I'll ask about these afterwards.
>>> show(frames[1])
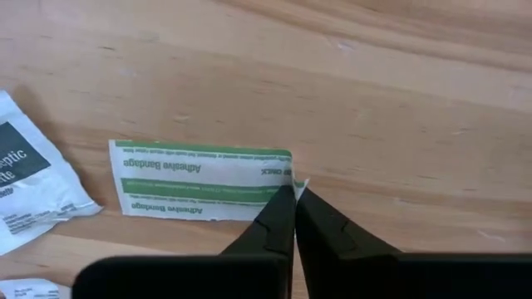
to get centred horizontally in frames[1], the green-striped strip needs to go right.
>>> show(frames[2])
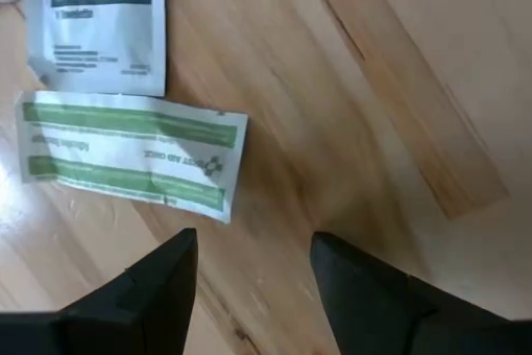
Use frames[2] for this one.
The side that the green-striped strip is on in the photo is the left.
